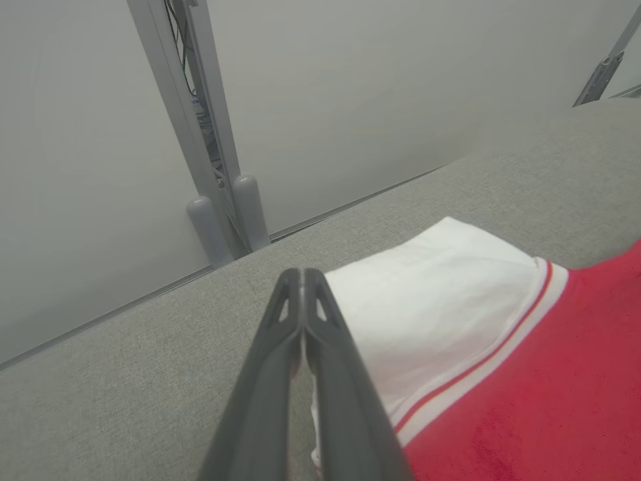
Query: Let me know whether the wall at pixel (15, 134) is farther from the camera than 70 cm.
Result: no
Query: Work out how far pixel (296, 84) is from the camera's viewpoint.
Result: Close to 44 cm.
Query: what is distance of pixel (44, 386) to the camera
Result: Pixel (44, 386) sits about 19 cm away.
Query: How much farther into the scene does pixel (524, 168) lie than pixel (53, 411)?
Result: 18 cm, approximately.
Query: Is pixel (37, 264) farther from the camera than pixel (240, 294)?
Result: yes
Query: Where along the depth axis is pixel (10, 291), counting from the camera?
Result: About 38 cm.
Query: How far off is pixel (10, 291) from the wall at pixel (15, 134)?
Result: Looks like 21 cm.
